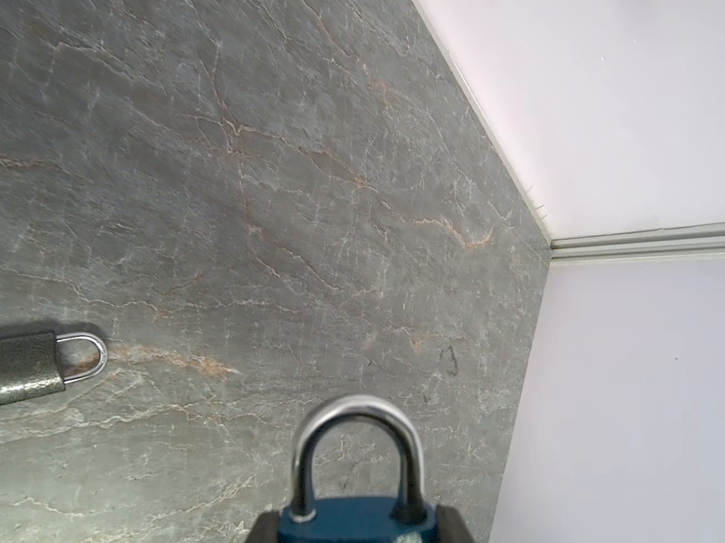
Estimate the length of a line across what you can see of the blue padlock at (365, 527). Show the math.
Physical span ≈ 3.5 cm
Edge pixels: (279, 527), (436, 527)
Span in pixels = 436 − 279 = 157 px
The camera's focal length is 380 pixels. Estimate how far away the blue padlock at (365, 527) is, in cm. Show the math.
Depth = focal length × physical span / span in pixels = 380 × 3.5 / 157 = 8.5 cm
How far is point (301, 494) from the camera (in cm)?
9.0
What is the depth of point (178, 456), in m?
0.261
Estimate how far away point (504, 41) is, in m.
0.445
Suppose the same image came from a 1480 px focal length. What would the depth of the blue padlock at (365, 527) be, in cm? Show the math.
Depth = focal length × physical span / span in pixels = 1480 × 3.5 / 157 = 33.0 cm
